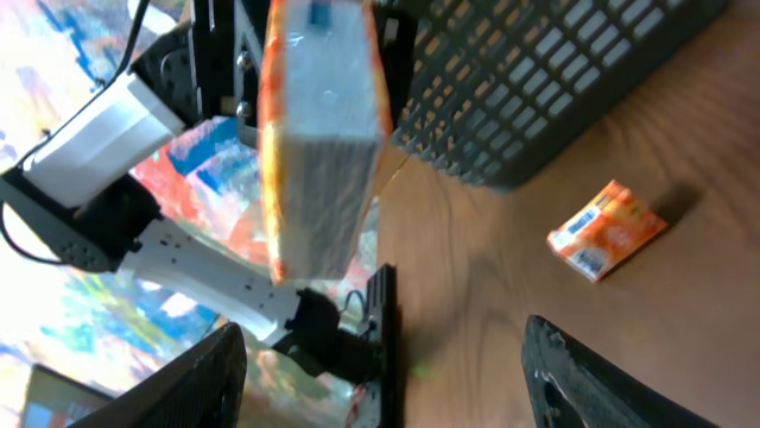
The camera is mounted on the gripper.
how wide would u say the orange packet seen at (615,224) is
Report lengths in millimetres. 75 millimetres
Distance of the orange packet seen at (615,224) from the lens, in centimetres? 30.9 centimetres
